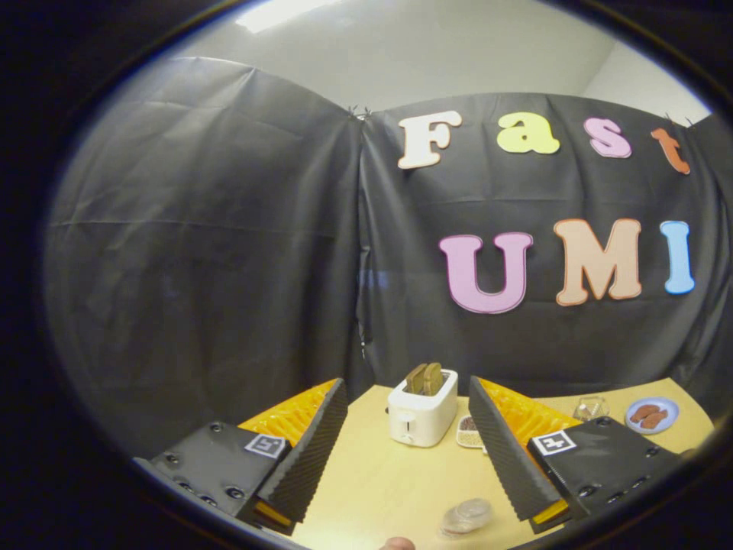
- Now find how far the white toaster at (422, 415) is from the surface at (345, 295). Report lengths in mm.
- ~577 millimeters
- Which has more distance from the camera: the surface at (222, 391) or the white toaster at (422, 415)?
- the surface at (222, 391)
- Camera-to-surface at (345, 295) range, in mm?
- ~918 millimeters
